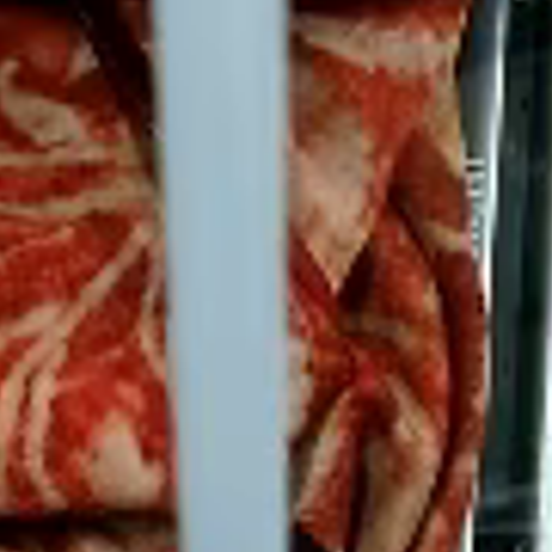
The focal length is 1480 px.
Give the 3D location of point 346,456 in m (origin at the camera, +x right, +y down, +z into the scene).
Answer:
(0.014, 0.036, 0.292)

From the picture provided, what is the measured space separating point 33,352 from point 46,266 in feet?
0.056

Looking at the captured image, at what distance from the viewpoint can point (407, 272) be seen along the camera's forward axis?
310 millimetres

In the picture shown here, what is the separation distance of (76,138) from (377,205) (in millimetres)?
62

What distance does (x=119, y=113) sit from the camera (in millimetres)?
296

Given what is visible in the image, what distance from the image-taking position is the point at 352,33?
30.5 centimetres

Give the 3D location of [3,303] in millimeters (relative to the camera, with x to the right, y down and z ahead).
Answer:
(-50, 5, 267)

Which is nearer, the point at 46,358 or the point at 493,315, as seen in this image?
the point at 46,358

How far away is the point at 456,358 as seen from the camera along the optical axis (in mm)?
310

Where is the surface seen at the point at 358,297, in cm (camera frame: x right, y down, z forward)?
(1.7, 0.5, 30.9)

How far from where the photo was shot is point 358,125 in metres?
0.301

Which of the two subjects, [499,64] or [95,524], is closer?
[95,524]

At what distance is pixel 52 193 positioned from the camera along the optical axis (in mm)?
280

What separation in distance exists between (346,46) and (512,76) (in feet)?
0.269

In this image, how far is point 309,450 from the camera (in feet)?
0.942

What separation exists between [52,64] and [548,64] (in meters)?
0.137

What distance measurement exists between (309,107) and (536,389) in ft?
0.322

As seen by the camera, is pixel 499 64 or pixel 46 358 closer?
pixel 46 358

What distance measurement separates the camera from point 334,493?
0.950ft

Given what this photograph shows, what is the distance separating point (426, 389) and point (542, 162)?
9.0cm

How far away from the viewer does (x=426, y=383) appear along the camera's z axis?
0.301 metres
